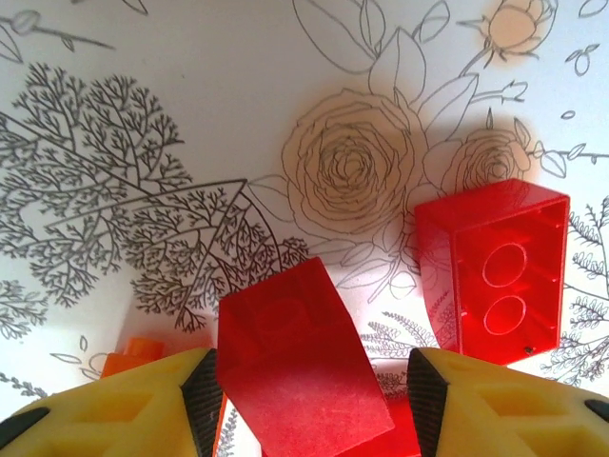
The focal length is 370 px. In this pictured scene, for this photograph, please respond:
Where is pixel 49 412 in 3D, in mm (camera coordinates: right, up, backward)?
(-44, -31, -62)

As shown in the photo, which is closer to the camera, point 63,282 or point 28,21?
point 28,21

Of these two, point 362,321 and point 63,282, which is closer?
point 63,282

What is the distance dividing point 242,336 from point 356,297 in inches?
1.63

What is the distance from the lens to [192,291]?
0.104m

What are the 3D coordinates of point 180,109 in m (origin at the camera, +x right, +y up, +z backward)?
(-0.030, 0.028, -0.087)

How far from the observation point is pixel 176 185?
92 mm

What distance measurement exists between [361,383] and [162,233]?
0.202 ft

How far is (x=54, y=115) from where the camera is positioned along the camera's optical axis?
82mm

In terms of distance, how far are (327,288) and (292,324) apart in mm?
14

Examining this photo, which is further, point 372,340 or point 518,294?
point 372,340

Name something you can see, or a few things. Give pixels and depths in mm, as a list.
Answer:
- red plastic lego brick (296, 372): 81 mm
- translucent red brick (495, 268): 93 mm
- white flower-printed tablecloth (191, 86): 85 mm
- orange brick (138, 351): 104 mm

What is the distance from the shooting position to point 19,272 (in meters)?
0.093

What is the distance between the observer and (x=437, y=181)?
10.6 centimetres

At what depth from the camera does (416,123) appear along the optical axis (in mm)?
99

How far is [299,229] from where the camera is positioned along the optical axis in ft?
0.339

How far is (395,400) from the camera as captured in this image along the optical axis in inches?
5.25

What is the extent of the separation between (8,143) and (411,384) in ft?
0.359
